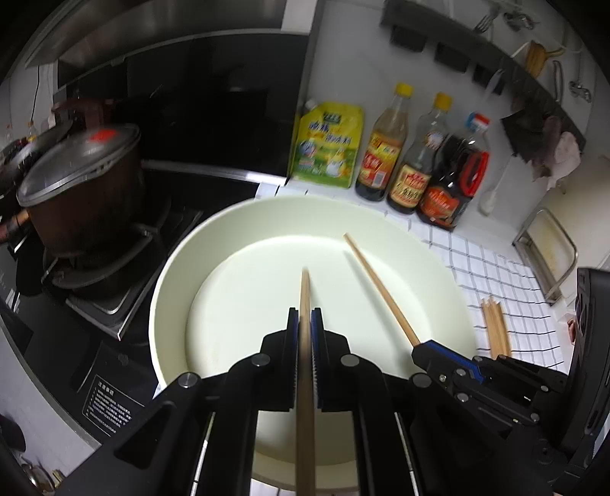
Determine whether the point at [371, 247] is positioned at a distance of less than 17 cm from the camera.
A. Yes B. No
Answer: B. No
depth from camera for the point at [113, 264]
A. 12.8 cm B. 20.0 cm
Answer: B. 20.0 cm
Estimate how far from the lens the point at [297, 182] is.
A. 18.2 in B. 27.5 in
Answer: A. 18.2 in
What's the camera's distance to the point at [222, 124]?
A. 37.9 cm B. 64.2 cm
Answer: A. 37.9 cm
